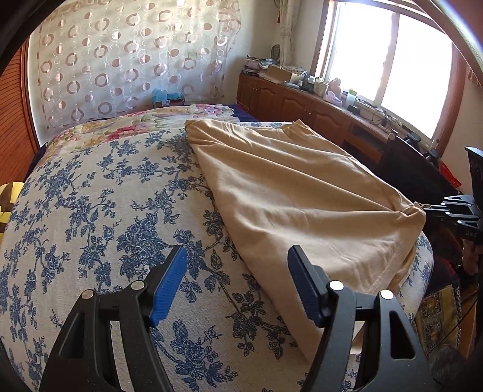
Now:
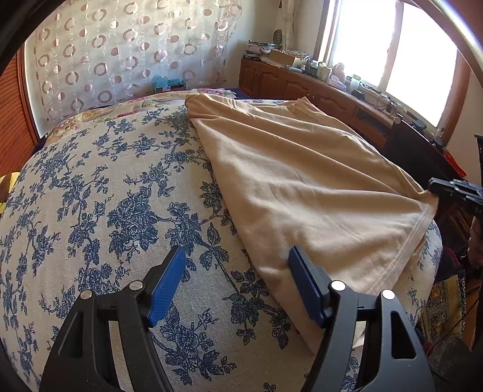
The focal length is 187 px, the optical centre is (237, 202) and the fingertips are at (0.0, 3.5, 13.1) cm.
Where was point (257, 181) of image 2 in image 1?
[254, 209]
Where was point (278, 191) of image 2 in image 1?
[273, 218]
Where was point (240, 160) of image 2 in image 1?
[238, 189]
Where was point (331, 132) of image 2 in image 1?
[323, 155]
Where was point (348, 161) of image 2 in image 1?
[340, 183]
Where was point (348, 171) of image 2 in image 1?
[339, 193]
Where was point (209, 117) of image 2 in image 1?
[209, 143]
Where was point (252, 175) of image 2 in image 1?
[249, 203]
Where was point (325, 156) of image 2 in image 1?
[318, 180]
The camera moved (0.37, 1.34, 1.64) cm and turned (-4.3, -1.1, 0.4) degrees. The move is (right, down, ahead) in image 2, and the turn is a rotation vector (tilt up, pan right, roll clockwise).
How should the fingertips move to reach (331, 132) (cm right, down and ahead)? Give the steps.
Same point in image 1: (323, 155)
Lens distortion: too large to triangulate
Depth ~ 20.4 cm
Right of the camera ~ 11.9 cm
Down from the camera ~ -9.0 cm
From the fingertips = (right, down, depth) - fingertips = (11.9, -9.0, 20.4) - (0.0, 3.5, 13.1) = (11.9, -12.5, 7.3) cm
Between the fingers? no
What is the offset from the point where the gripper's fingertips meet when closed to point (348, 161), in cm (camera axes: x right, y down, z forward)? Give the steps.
Same point in image 1: (340, 183)
Lens distortion: too large to triangulate
Depth ~ 18.5 cm
Right of the camera ~ 12.9 cm
Down from the camera ~ -4.8 cm
From the fingertips = (right, down, depth) - fingertips = (12.9, -4.8, 18.5) - (0.0, 3.5, 13.1) = (12.9, -8.3, 5.4) cm
Between the fingers? no
